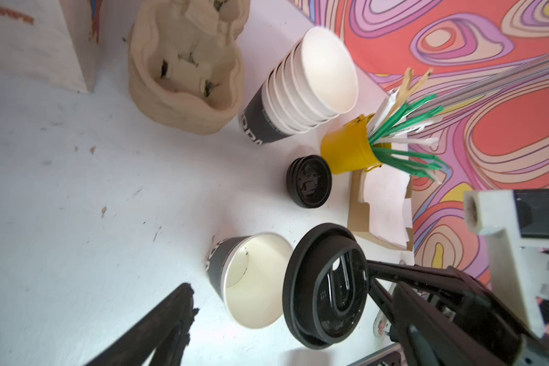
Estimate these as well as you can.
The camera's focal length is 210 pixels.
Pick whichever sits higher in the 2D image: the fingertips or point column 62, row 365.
The fingertips.
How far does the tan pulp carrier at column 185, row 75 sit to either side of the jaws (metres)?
Left by 0.13 metres.
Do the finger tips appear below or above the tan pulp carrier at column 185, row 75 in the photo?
Below.
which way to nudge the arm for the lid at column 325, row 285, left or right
Right.
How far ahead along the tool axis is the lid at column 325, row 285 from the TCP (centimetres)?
4 centimetres.
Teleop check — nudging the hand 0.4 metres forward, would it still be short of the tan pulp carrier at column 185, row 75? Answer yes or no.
No.
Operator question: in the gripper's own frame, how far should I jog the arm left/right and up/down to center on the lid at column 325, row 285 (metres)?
Right by 0.02 metres and down by 0.04 metres.
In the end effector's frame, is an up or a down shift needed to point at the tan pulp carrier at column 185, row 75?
Up.
